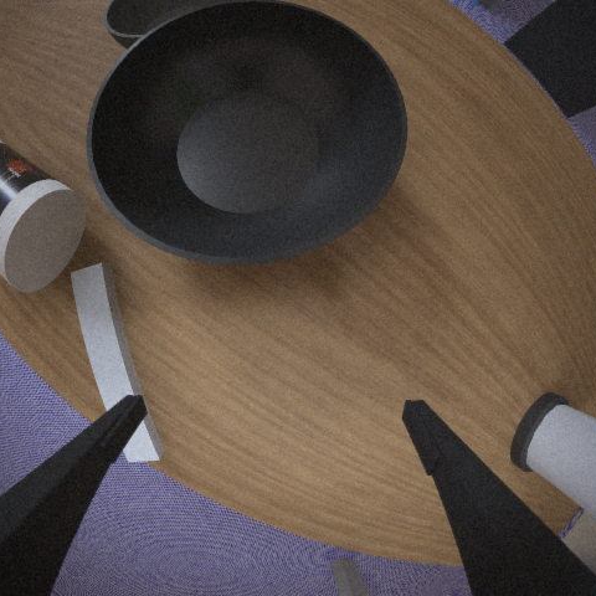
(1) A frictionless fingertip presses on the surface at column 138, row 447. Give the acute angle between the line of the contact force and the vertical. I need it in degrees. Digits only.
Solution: 0
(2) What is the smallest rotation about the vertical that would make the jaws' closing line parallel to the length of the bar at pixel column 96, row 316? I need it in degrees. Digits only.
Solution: 79
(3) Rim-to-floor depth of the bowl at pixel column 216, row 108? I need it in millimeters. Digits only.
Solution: 56
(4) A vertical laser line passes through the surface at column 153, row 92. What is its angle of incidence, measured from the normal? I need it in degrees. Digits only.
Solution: 58
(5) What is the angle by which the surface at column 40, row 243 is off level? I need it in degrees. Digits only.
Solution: 90
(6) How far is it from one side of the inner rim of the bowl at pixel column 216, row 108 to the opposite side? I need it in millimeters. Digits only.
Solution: 152
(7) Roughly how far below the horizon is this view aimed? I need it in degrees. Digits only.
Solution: 82
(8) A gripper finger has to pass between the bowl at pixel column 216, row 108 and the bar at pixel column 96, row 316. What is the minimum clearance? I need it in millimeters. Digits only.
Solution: 47
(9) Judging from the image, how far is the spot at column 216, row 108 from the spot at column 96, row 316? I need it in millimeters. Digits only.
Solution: 153
